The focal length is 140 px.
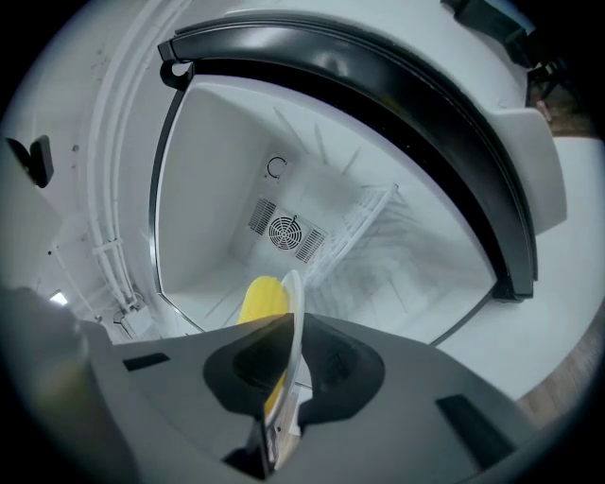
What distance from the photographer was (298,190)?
0.993ft

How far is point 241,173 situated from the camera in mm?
263

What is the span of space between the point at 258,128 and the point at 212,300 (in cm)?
36.1

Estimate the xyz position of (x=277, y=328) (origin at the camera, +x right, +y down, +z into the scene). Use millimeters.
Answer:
(-13, 56, 85)

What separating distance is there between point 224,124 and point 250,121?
0.04m

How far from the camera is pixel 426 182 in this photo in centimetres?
7.8

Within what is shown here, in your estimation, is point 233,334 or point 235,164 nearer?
point 233,334

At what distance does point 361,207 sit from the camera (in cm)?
18.3

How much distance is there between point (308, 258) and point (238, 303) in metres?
0.20

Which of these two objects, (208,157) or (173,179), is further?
(208,157)

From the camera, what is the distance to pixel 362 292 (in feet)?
1.10

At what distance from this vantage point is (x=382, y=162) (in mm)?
93

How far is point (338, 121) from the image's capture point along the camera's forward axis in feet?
0.26

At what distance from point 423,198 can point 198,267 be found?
417 millimetres

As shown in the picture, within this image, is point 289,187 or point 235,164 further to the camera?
point 289,187

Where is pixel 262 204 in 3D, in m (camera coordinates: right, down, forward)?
(-0.085, -0.090, 0.331)

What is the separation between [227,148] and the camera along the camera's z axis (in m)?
0.19
